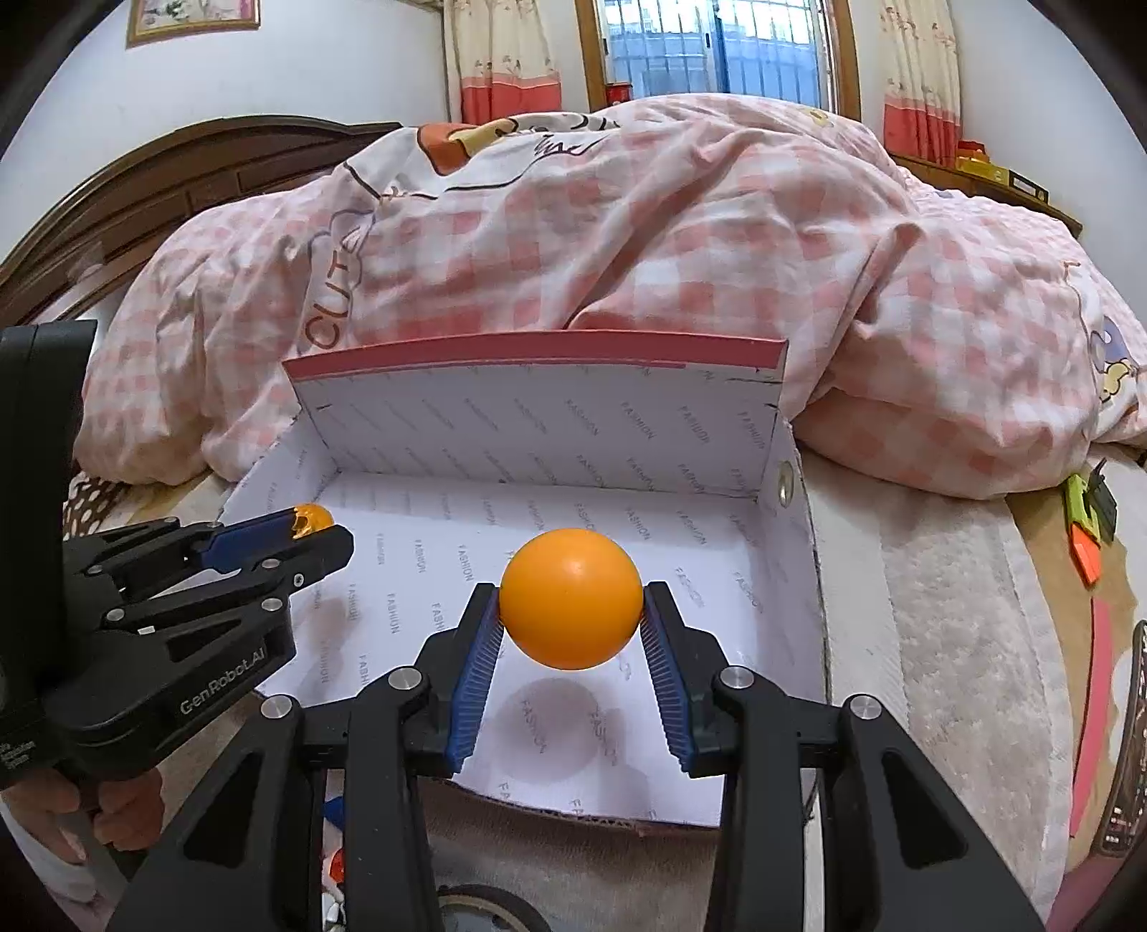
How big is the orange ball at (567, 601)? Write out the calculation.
Physical size ~ 3.7 cm
Edge pixels: (520, 648), (621, 548)
Apparent size = sqrt((621 - 520)**2 + (648 - 548)**2) = 142 px
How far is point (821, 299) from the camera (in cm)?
17.4
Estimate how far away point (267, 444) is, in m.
0.263
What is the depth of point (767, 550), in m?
0.189
